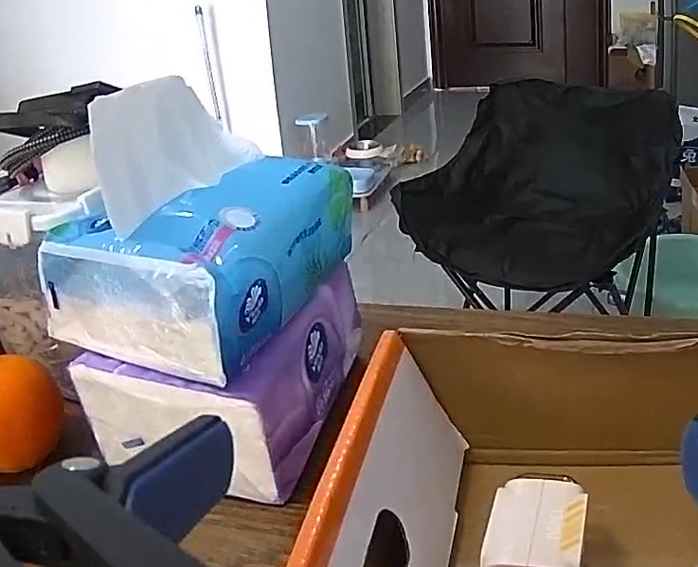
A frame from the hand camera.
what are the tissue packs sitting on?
a brown wooden table
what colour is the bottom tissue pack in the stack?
it's purple with a white end.
Need depth of the surface at (531, 53) from the camera.
4.262 m
Which is further off, the black folding chair located at (540, 185) or the surface at (324, 496)?
the black folding chair located at (540, 185)
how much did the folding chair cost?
i can't tell the chair's price from a photo.
